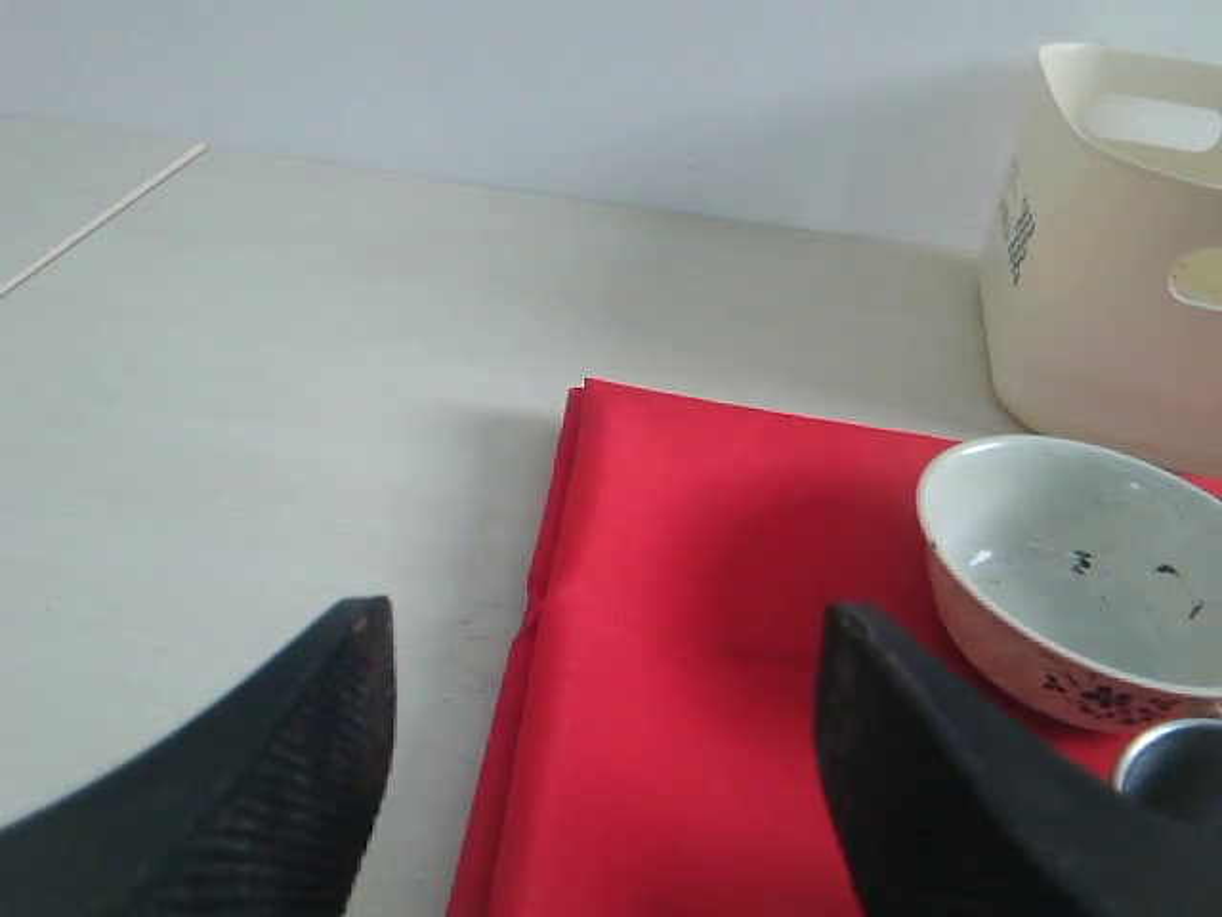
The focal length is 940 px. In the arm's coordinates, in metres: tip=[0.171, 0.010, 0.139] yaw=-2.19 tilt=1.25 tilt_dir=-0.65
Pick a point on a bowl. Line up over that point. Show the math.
Bowl: at (1081, 572)
Going straight down, the gripper lands: below the picture
Gap right in the picture ≈ 0.201 m
Gap up in the picture ≈ 0.181 m
Picture right, in the arm's axes = (cos(yaw), sin(yaw)) = (cos(-2.19), sin(-2.19)) = (-0.580, -0.814)
Picture up, in the arm's axes = (-sin(yaw), cos(yaw)) = (0.814, -0.580)
Move = gap right × picture right + gap up × picture up = 0.201 × (-0.580, -0.814) + 0.181 × (0.814, -0.580) = (0.031, -0.269) m
New position = tip + move = (0.171, 0.010) + (0.031, -0.269) = (0.202, -0.259) m
Length of the move = √(0.031² + (-0.269)²) = 0.271 m
Lined up before the move (within 0.02 m)? 0.271 ≥ 0.02, so no
